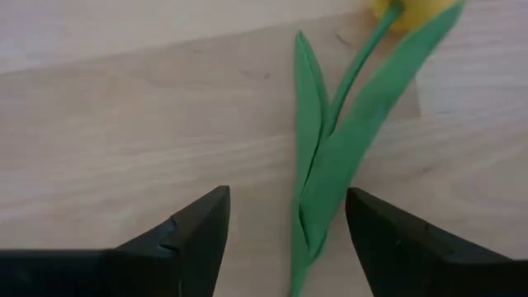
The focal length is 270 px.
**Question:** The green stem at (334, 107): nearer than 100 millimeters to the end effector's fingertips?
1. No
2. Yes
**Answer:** 2. Yes

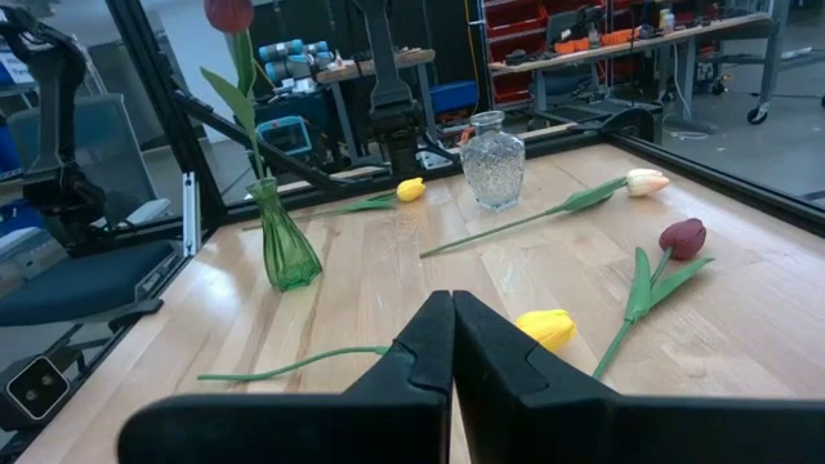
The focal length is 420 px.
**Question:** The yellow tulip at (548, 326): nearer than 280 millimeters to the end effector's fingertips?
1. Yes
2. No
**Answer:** 1. Yes

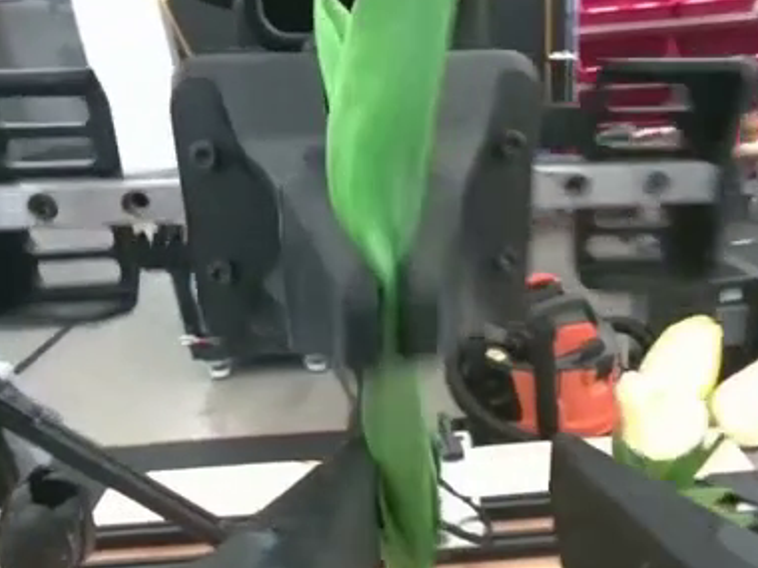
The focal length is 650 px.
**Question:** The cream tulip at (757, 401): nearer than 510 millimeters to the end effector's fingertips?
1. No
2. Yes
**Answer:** 2. Yes

